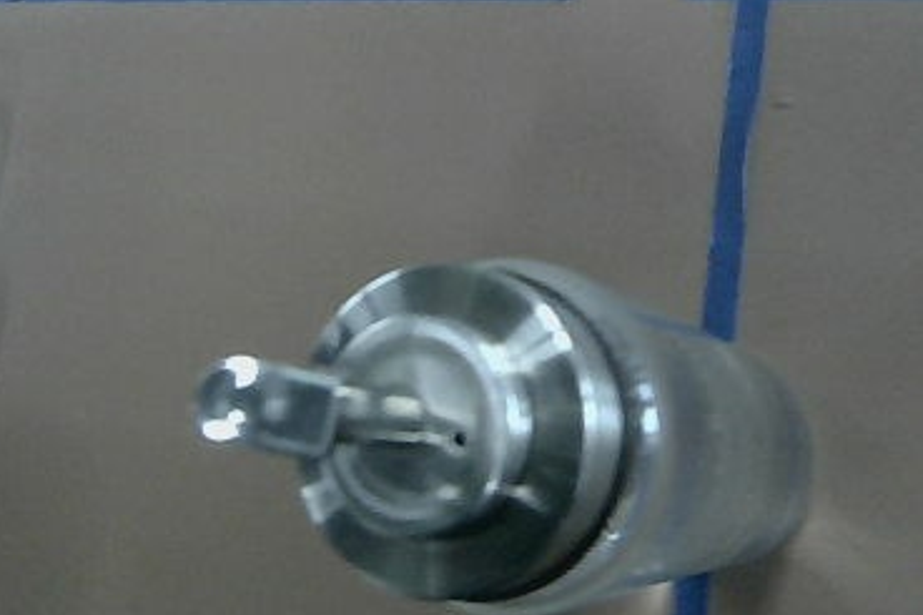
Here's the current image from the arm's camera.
- Is the silver pourer cap @ (452, 435) more than 0.1 m in width?
A. No
B. Yes
- A
- What is the distance between the camera and the silver pourer cap @ (452, 435)?
A. 0.256 m
B. 0.169 m
- B
